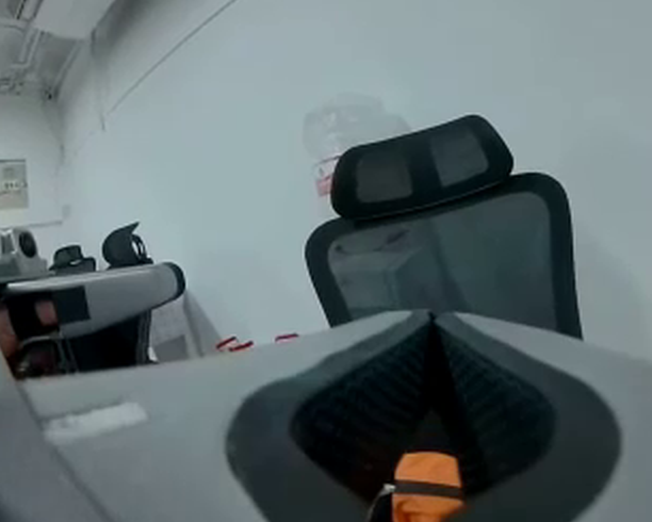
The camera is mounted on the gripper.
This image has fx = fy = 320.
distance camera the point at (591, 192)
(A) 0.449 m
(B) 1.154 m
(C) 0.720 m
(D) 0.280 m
(C)
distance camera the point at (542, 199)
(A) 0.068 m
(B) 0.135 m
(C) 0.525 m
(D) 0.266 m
(C)
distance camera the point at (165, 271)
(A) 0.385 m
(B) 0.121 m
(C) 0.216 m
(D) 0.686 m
(C)
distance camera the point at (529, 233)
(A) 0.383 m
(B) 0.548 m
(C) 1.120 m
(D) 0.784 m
(B)
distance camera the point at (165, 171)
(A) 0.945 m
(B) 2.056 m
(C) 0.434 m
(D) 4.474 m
(B)
